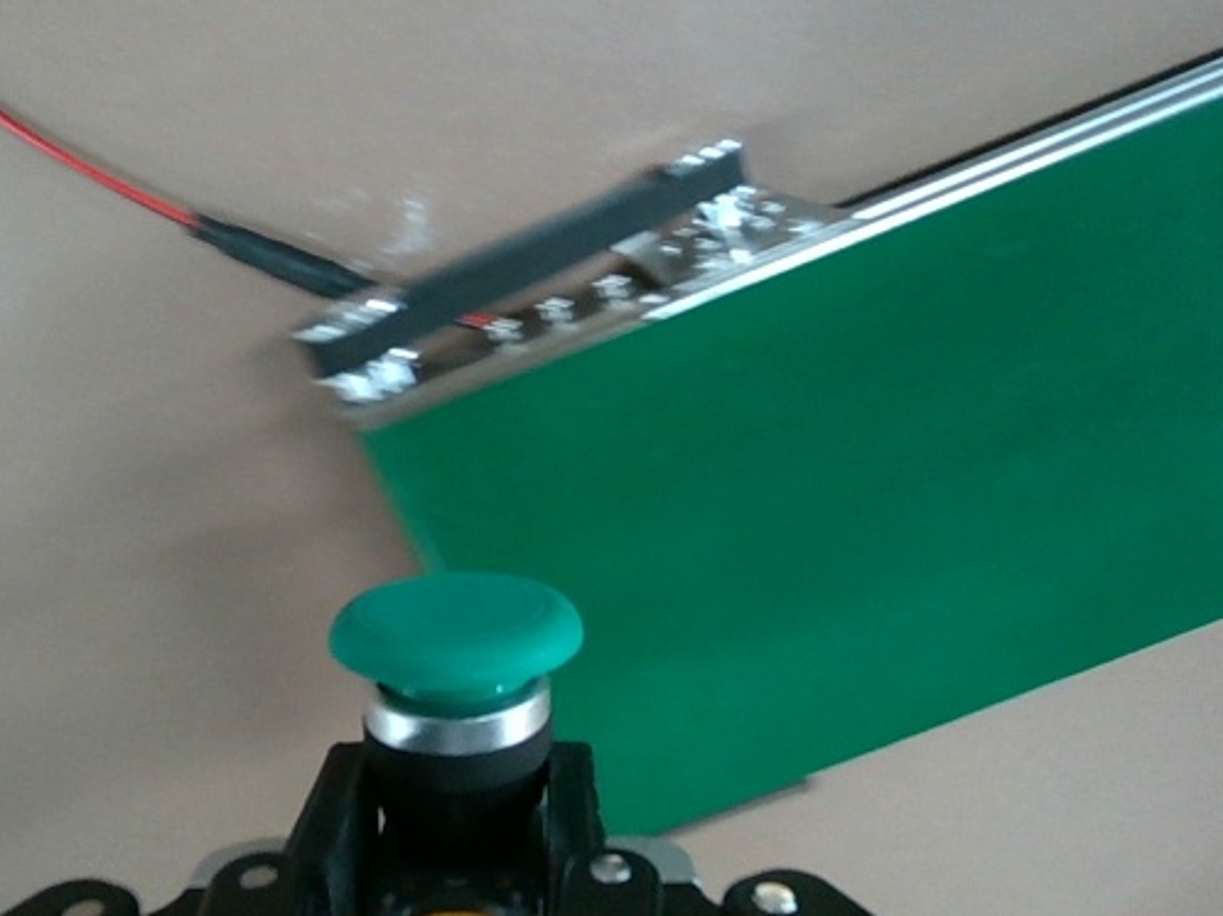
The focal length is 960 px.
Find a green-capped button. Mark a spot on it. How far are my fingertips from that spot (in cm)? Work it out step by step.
Where the fingertips would meet: pixel (461, 797), depth ≈ 16.4 cm
Green-capped button: pixel (455, 642), depth ≈ 13.9 cm
Ahead = object depth - fingertip depth = 13.9 - 16.4 = -2.5 cm
Right of the fingertips ≈ 0.1 cm
Down from the fingertips ≈ -3.2 cm
Straight-line distance = sqrt(ahead^2 + right^2 + down^2) = sqrt((-2.5)^2 + 0.1^2 + (-3.2)^2) = 4.1 cm
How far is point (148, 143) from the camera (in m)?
0.267
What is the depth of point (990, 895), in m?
0.399
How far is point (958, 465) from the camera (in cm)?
24.9
